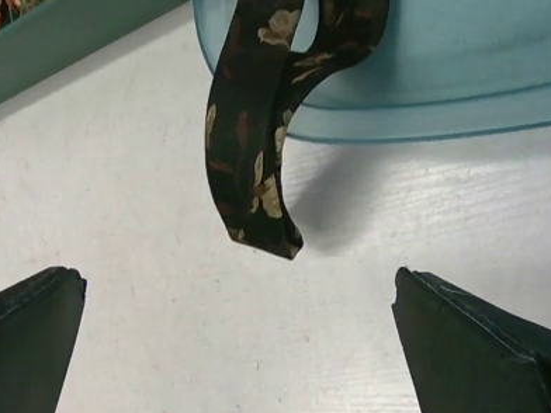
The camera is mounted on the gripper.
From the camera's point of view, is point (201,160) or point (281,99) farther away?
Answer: point (201,160)
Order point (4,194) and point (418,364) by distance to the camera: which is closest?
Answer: point (418,364)
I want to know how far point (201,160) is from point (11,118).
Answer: 19.9 cm
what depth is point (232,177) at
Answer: 24.5 cm
